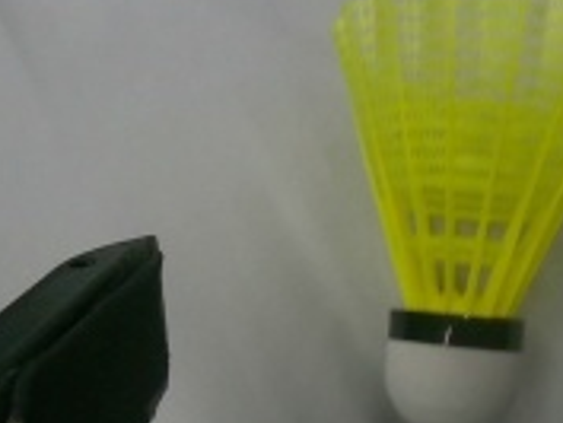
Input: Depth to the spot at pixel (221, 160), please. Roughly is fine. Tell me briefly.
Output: Looks like 17 cm.
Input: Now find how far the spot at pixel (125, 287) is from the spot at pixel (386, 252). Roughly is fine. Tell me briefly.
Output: My estimate is 9 cm.
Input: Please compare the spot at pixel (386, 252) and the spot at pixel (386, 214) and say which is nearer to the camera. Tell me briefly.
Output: Pretty sure it's the spot at pixel (386, 214).
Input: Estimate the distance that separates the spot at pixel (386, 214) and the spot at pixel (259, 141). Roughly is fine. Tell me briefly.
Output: Estimated: 5 cm.
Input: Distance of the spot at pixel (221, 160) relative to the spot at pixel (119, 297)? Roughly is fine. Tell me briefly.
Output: Roughly 10 cm in a straight line.
